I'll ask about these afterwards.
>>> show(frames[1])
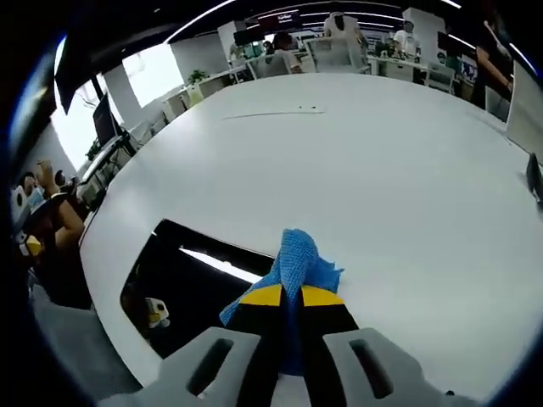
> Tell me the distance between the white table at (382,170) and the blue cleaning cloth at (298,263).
7.4 in
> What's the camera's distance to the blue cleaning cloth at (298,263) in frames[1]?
4.1 in
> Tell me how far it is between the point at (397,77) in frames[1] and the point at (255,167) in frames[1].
105.2 in
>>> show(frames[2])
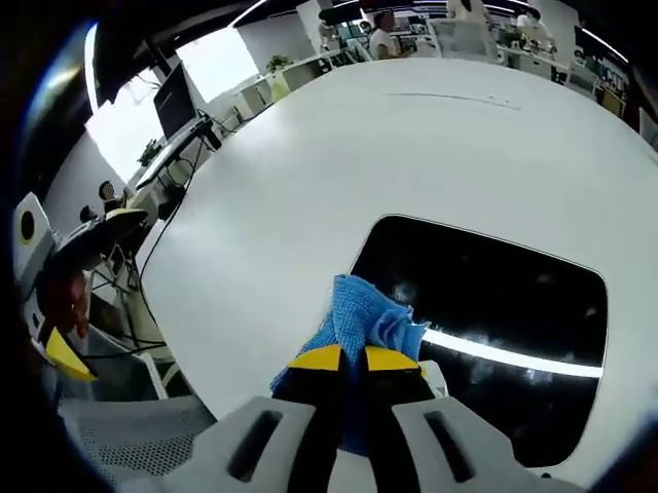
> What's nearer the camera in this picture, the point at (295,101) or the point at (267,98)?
the point at (295,101)
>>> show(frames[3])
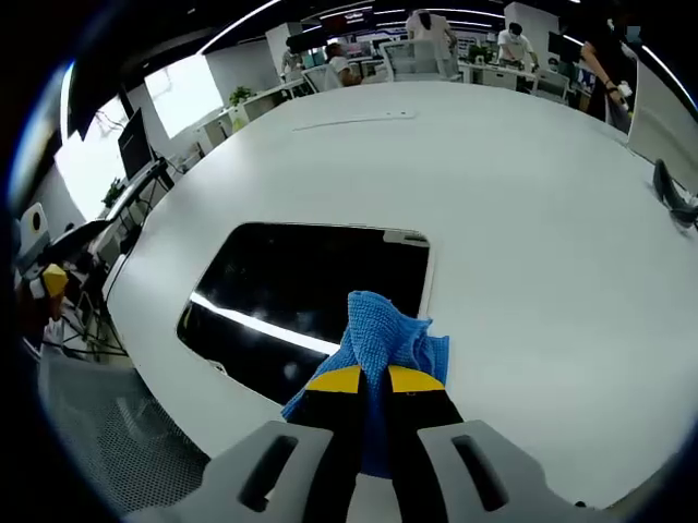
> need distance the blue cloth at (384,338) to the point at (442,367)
1.7 in
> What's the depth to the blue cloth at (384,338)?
4.1 in
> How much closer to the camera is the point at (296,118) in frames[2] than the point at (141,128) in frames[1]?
111.7 in
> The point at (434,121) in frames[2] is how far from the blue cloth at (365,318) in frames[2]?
12.1 in
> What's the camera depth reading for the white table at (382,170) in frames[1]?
8.3 in
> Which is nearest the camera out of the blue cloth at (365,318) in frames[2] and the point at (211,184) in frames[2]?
the blue cloth at (365,318) in frames[2]
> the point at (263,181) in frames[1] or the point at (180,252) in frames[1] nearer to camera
the point at (180,252) in frames[1]
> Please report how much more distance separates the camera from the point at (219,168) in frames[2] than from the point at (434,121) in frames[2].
6.5 in
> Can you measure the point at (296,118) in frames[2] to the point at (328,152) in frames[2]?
9.6 in
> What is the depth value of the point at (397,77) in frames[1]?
60.8 in
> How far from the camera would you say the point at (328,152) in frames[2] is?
11.2 in
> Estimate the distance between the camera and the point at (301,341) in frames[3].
5.8 in
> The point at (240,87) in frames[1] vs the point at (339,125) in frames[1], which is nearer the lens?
the point at (339,125) in frames[1]
